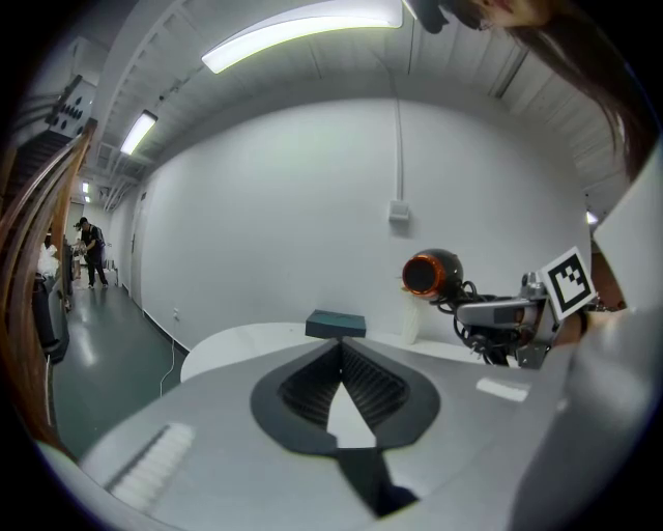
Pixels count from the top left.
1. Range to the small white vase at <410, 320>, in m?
About 0.560 m.
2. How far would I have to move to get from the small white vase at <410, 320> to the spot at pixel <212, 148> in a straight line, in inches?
78.2 in
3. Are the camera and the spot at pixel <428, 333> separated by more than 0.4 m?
Yes.
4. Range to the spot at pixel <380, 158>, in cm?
Maybe 71.0 cm.
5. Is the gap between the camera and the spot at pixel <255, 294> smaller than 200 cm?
Yes.
